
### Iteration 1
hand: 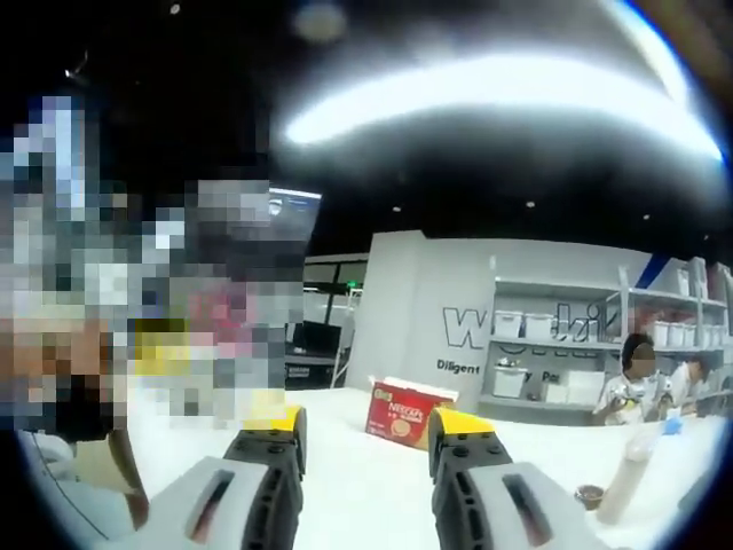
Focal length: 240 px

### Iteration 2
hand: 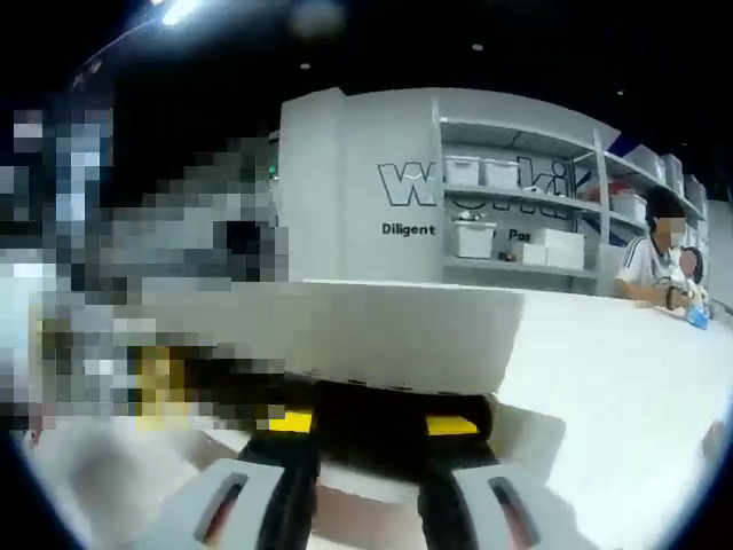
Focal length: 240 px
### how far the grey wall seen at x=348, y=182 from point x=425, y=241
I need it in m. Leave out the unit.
1.02

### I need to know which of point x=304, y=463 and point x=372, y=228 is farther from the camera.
point x=372, y=228

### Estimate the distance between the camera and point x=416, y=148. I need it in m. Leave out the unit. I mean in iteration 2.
2.10

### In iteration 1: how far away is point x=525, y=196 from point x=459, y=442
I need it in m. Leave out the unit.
2.77

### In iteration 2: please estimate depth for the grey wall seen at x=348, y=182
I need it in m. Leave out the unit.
2.37

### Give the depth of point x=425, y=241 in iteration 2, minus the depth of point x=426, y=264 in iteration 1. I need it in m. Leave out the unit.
-0.84

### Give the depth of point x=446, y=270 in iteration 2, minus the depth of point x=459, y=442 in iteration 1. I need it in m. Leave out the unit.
2.21

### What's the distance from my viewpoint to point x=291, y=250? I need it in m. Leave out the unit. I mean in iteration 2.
2.49

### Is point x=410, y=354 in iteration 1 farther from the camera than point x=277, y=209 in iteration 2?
yes

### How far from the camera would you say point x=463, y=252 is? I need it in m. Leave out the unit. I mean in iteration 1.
2.99

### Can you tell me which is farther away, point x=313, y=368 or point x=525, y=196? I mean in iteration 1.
point x=313, y=368

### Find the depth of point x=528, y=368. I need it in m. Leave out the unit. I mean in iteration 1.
2.21

